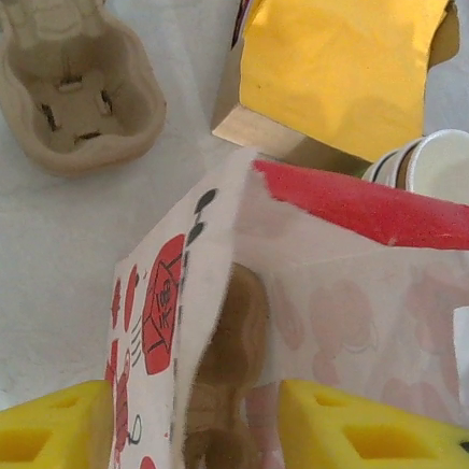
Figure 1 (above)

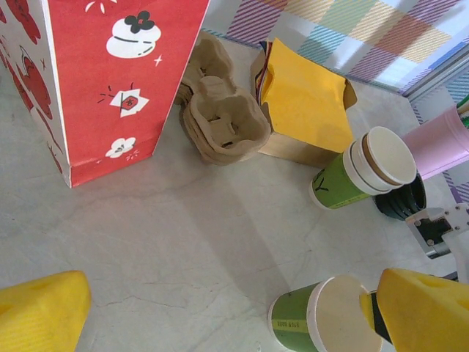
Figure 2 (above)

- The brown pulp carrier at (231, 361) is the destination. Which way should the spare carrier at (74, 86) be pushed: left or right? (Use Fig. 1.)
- right
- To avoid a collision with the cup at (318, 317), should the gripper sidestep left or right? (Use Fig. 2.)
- left
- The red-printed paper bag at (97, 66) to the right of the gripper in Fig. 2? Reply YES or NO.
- NO
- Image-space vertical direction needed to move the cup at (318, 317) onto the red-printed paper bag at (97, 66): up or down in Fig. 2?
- up
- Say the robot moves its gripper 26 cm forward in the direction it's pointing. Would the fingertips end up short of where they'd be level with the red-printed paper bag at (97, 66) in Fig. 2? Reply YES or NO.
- NO
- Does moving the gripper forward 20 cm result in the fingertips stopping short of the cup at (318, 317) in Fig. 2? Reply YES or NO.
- NO
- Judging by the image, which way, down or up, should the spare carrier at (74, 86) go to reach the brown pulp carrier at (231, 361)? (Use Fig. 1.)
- down
